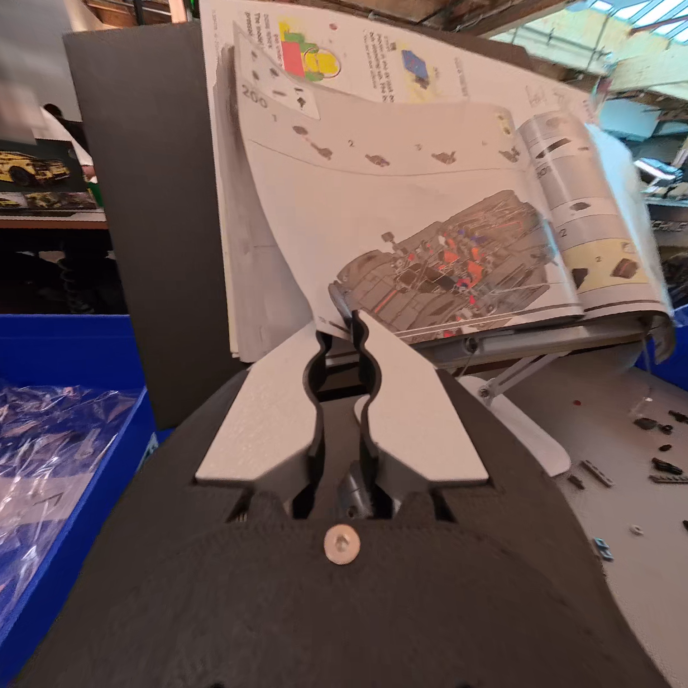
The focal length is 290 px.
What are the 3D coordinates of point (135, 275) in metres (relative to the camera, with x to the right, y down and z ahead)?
(-0.128, -0.042, 0.177)

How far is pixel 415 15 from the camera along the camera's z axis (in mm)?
4891

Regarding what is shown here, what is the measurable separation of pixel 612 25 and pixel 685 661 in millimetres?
7795

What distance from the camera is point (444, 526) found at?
0.052 meters

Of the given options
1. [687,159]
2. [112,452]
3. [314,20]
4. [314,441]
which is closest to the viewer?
[314,441]

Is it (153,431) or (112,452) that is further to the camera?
(153,431)

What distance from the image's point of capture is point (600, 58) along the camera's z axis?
4870 millimetres

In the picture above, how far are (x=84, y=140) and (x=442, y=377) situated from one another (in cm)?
201.0

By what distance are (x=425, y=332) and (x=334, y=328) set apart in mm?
74

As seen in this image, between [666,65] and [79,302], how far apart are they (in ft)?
26.861

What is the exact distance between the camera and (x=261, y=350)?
0.168 metres

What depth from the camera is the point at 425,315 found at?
0.595 feet

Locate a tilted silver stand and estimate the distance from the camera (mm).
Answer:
[521,342], 207 mm

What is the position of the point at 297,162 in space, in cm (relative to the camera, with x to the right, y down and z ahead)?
(-3.0, -11.6, 18.5)

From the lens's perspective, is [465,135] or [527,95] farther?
[527,95]

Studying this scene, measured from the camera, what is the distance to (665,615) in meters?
0.226

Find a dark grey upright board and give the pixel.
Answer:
[149, 186]

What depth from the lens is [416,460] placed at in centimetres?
6.7

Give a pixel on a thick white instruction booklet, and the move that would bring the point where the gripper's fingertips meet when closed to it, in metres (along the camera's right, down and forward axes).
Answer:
(372, 208), offset (0.019, -0.076, 0.045)

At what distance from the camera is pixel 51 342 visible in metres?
0.317

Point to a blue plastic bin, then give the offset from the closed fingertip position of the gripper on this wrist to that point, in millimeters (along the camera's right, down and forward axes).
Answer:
(74, 484), offset (-238, 139, 103)
